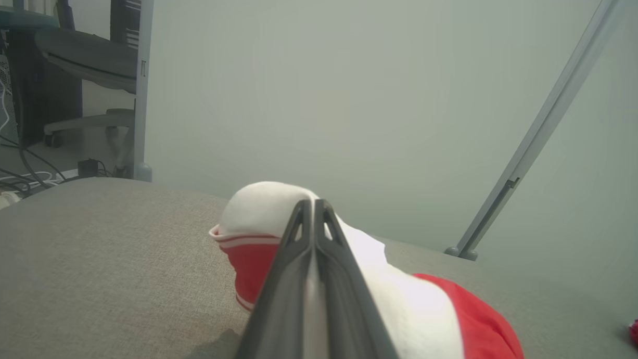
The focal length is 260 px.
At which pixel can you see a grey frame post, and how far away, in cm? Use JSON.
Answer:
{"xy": [551, 110], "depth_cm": 64.6}

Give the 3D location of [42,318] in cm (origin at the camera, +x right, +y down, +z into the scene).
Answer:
(-20.8, 10.5, 18.2)

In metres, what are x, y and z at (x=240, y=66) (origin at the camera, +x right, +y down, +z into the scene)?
(-0.182, -0.261, 0.586)

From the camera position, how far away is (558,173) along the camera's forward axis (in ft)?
2.345

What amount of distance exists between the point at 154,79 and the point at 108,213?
416 mm

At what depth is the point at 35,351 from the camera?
162 millimetres

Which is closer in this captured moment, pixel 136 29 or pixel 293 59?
pixel 293 59

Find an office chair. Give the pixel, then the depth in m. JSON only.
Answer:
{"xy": [83, 58], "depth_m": 0.805}

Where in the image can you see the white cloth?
(260, 209)

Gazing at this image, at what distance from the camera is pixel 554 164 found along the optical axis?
70.5cm

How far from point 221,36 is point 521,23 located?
678mm

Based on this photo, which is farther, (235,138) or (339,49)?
(235,138)

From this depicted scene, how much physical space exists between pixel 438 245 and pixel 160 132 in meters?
0.855

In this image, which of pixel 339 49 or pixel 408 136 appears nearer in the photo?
pixel 339 49

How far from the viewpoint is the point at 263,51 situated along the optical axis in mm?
574

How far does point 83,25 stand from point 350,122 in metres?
1.411

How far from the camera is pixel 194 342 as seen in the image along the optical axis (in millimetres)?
200

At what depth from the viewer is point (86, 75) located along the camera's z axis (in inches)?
32.10

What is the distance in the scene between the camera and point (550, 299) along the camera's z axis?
430 mm

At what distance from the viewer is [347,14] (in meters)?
0.548
